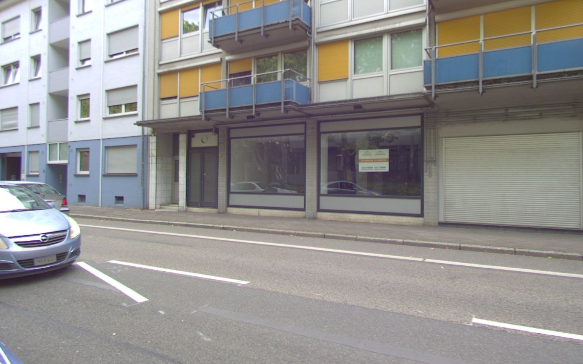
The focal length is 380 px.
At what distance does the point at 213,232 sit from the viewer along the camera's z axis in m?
11.5

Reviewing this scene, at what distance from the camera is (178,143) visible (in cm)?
1769

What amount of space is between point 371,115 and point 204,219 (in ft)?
22.7

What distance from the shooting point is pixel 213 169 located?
15.4 metres

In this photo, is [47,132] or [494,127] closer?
[494,127]

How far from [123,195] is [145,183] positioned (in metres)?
1.72

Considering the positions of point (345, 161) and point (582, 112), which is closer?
point (582, 112)

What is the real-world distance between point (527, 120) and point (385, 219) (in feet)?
15.6

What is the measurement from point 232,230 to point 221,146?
4.41 metres

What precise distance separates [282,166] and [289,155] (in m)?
0.88

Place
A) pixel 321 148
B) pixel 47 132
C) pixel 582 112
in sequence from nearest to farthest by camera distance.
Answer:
pixel 582 112 → pixel 321 148 → pixel 47 132

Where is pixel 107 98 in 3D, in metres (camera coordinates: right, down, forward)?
(-9.20, -4.06, 18.92)

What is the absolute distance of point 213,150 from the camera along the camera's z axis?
604 inches

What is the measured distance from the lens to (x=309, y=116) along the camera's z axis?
1295 cm

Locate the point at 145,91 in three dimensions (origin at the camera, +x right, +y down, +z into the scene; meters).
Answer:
(-6.68, -4.04, 17.25)

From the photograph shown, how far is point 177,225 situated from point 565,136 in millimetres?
11791

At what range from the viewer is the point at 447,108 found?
35.4 ft

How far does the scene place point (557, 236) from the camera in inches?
370

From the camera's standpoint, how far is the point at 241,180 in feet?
51.7

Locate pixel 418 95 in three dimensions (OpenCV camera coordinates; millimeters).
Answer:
(3531, -2337, 10282)

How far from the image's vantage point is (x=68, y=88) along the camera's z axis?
67.4 feet

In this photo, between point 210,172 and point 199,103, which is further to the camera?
point 210,172

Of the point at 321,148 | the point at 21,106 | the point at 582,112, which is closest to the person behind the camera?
the point at 582,112
